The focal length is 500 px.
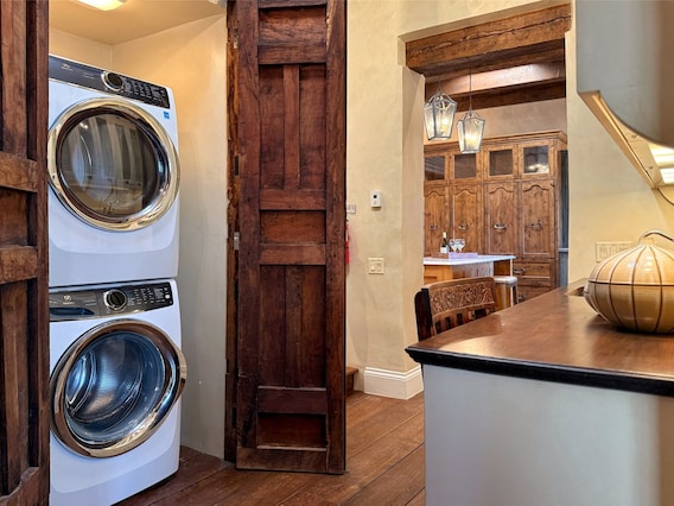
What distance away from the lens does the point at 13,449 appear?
3.59 feet

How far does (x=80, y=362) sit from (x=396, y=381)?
6.87 feet

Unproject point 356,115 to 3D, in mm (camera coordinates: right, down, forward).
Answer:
(140, -990, 3618)

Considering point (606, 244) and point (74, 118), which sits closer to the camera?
point (74, 118)

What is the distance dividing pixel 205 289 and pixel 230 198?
1.61ft

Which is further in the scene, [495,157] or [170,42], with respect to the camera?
[495,157]

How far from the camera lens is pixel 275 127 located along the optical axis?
2.42 m

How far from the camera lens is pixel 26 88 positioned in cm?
115

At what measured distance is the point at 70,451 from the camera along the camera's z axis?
182 centimetres

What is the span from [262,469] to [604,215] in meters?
2.19

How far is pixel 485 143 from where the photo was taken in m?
6.80

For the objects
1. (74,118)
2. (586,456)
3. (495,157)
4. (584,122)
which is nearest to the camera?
(586,456)

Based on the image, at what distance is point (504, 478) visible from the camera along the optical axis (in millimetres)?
969

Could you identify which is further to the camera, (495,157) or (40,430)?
(495,157)

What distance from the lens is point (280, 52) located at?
2.36 meters

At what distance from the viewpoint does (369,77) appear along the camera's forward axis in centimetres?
358

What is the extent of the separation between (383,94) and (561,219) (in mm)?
3902

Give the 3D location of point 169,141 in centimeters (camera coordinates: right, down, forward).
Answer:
(-75, -49, 221)

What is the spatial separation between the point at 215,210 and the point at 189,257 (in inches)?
12.0

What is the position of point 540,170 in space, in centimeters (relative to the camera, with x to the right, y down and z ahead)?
(259, -105, 645)

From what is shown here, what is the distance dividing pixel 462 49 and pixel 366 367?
89.1 inches

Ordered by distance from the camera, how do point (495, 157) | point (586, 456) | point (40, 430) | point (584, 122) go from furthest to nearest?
1. point (495, 157)
2. point (584, 122)
3. point (40, 430)
4. point (586, 456)

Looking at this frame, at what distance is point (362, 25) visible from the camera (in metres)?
3.60
